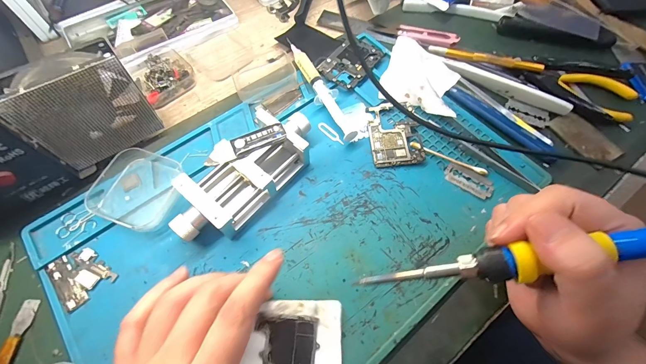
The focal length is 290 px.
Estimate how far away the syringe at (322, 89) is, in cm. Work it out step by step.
Edges: (288, 39), (352, 141)
Physical size ≈ 12.1 cm
Apparent size = √((352 - 288)² + (141 - 39)²) = 120 px
Distance = focal length · physical size / apparent size = 290 · 12.1 / 120 = 29.2 cm
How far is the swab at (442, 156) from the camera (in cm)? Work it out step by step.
Edges: (409, 143), (488, 174)
Physical size ≈ 7.7 cm
Apparent size = √((488 - 409)² + (174 - 143)²) = 85 px
Distance = focal length · physical size / apparent size = 290 · 7.7 / 85 = 26.3 cm
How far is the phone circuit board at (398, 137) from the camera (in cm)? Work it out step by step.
Edges: (389, 102), (400, 165)
Physical size ≈ 6.1 cm
Apparent size = √((400 - 389)² + (165 - 102)²) = 64 px
Distance = focal length · physical size / apparent size = 290 · 6.1 / 64 = 27.6 cm
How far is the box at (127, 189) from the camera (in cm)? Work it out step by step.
Edges: (99, 175), (174, 204)
Physical size ≈ 6.7 cm
Apparent size = √((174 - 99)² + (204 - 175)²) = 80 px
Distance = focal length · physical size / apparent size = 290 · 6.7 / 80 = 24.3 cm
